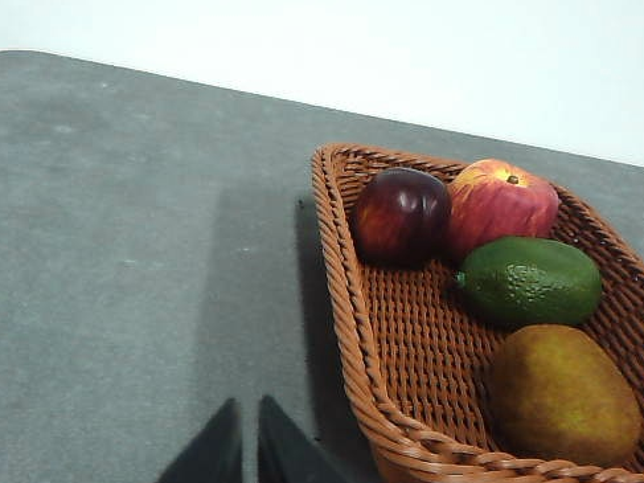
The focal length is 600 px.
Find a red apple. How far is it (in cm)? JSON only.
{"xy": [500, 200], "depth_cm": 37.1}
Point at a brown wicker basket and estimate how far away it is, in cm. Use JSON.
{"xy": [415, 355], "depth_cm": 32.3}
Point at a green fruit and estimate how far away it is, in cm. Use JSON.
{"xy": [519, 282], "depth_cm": 33.4}
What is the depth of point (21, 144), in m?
0.466
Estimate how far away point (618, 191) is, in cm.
65.6
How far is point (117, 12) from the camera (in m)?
0.647
